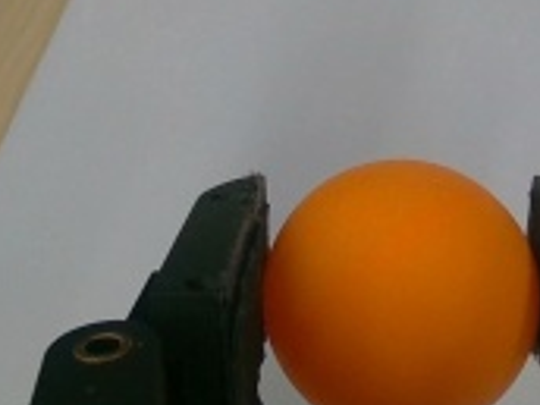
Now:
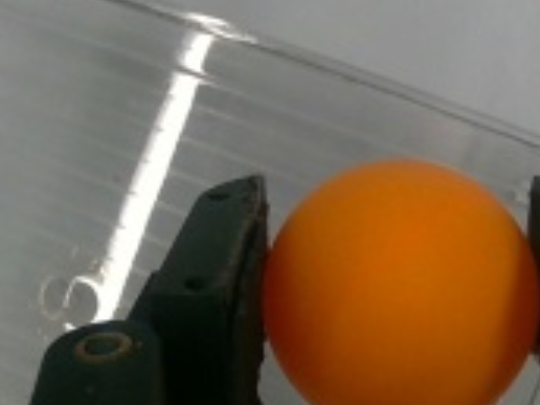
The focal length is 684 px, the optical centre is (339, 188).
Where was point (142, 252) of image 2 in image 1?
out of view
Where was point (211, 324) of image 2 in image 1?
on the gripper
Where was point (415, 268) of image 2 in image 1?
moved
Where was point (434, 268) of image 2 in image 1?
moved
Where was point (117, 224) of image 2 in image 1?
out of view
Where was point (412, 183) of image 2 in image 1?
moved
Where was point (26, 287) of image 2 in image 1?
out of view
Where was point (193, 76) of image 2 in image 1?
out of view
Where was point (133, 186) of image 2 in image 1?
out of view
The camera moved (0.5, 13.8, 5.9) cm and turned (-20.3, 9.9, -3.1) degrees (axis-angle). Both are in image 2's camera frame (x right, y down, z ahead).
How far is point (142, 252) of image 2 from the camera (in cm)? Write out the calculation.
Same point in image 1: out of view, so can't triangulate
Depth by eye ≈ 21.0 cm
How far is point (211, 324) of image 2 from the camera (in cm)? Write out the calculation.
Same point in image 1: it moves with the camera, so can't triangulate
Depth by eye ≈ 7.1 cm
